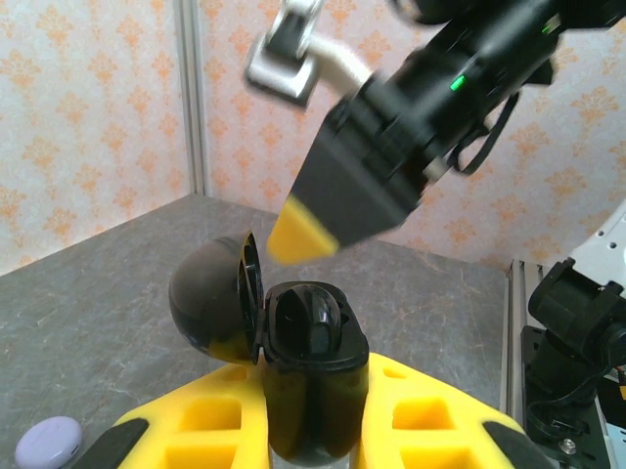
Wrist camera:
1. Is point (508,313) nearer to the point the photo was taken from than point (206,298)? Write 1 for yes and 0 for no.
0
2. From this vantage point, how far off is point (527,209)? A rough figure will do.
~26 inches
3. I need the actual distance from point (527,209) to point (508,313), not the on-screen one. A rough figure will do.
~8 inches
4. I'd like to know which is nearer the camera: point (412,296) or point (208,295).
point (208,295)
